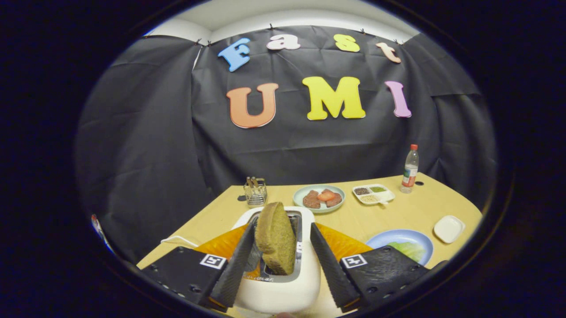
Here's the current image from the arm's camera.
1. depth check: the surface at [377, 194] beyond the surface at [227, 118]?
No.
2. How far off is the surface at [319, 126] from whoever took this picture? Roughly is fine.
75 centimeters.
3. Who's closer to the camera, the surface at [293, 158] or the surface at [228, 217]?
The surface at [228, 217].
